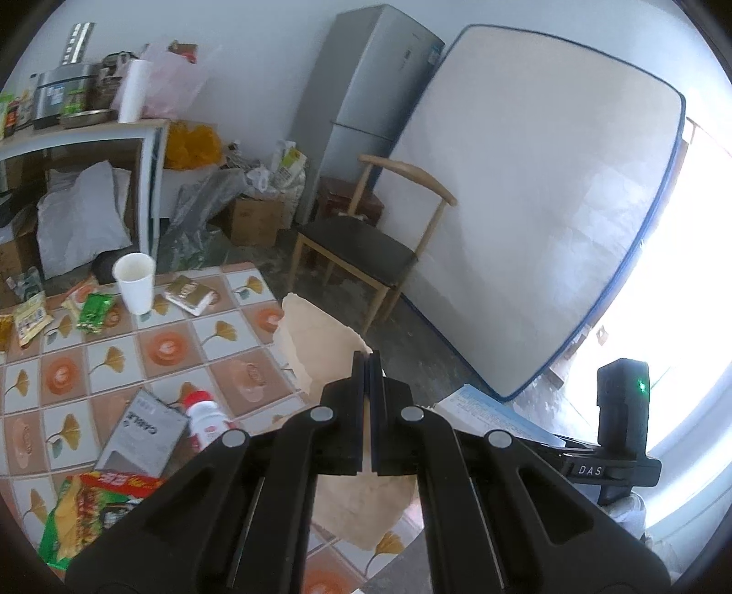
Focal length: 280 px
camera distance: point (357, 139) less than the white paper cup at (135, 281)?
No
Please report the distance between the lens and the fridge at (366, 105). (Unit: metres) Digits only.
1.45
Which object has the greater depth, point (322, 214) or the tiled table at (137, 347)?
point (322, 214)
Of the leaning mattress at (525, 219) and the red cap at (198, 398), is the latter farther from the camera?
No
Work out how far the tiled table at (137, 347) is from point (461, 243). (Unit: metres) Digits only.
1.35
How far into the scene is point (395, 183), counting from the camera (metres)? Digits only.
1.64
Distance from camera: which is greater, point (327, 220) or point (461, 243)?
point (461, 243)
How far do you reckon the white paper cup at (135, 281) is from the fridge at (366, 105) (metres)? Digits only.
1.63
